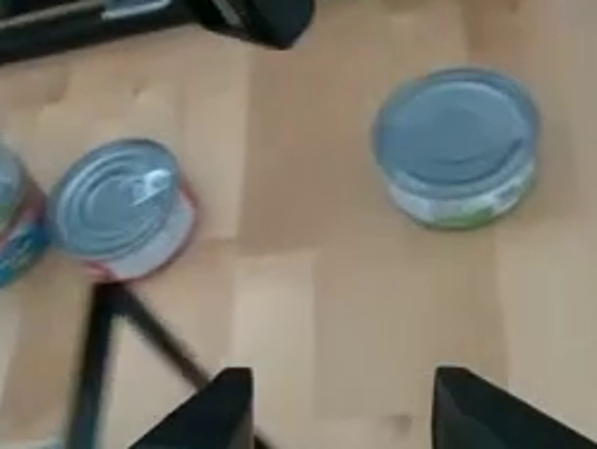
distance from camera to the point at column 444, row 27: 50.2 centimetres
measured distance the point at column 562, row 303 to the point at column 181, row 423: 32.8 centimetres
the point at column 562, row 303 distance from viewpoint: 38.0 centimetres
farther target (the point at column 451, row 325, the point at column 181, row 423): The point at column 451, row 325
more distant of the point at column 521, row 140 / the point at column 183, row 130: The point at column 183, row 130
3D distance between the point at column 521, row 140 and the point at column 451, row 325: 10.0 centimetres
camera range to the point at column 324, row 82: 50.4 centimetres
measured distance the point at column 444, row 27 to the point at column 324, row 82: 8.2 centimetres
